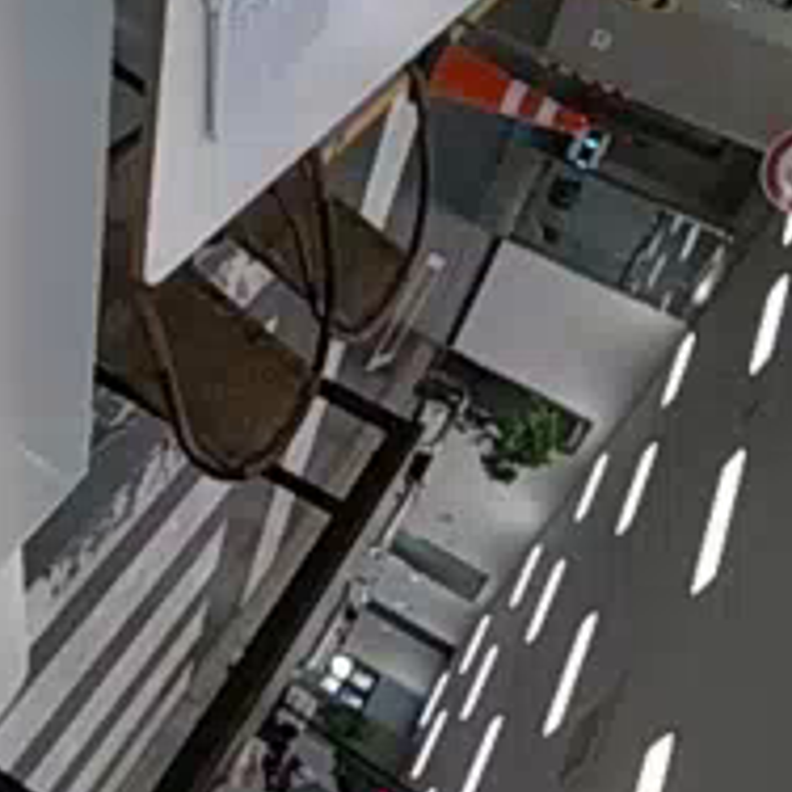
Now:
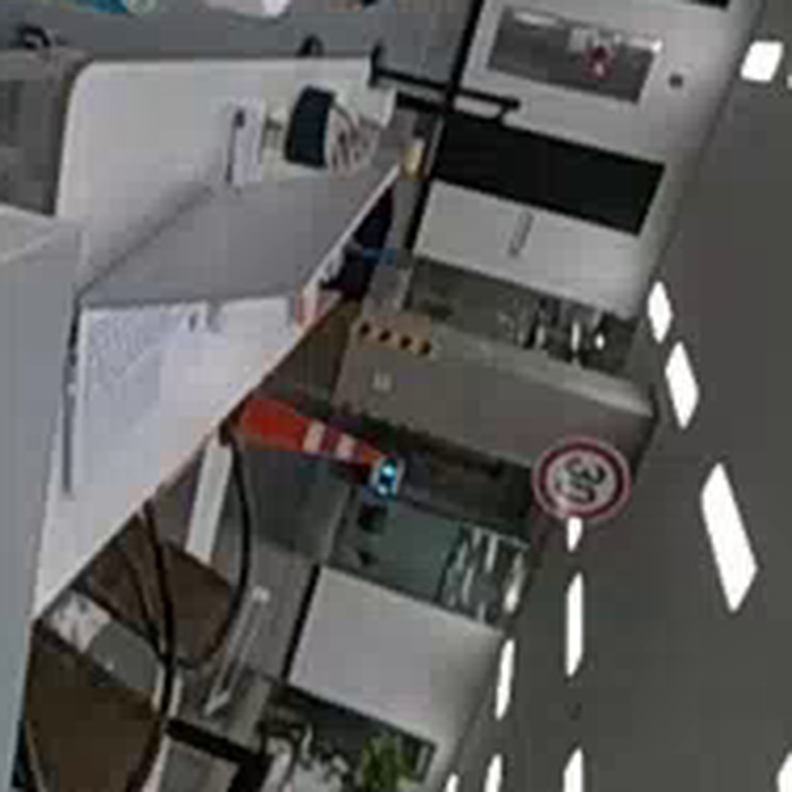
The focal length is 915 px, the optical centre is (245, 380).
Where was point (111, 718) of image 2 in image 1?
[262, 373]
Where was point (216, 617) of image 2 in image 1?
[383, 280]
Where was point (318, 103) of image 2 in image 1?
out of view
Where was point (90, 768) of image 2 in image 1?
[238, 418]
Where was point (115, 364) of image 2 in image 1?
out of view
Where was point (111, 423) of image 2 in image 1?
[265, 53]
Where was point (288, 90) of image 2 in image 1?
out of view
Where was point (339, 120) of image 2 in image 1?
out of view
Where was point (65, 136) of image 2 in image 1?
out of view
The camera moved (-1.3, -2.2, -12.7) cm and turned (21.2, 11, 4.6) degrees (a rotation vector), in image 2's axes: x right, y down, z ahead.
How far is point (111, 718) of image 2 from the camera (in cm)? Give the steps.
In image 1: (262, 373)
Lens distortion: small
Corrected for the turn = (262, 373) rotated by (-21.2, -11, -4.6) degrees = (92, 736)
Disparity in x = 92 - 111 = -19 px
Pixels from centre = 92 - 245 = -153 px
Depth = (focal length * move right - pixels from centre * move ahead) / disparity = (915 * (-1.3) - (-153) * (-12.7)) / (-19) = (-1189.5 - 1943.1) / (-19) = -3132.6 / (-19) = 164.9 cm
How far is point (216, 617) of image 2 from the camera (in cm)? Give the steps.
In image 1: (383, 280)
Lens distortion: small
Corrected for the turn = (383, 280) rotated by (-21.2, -11, -4.6) degrees = (211, 621)
Disparity in x = 211 - 216 = -5 px, too small to triangulate
Estimated depth: about 209.2 cm
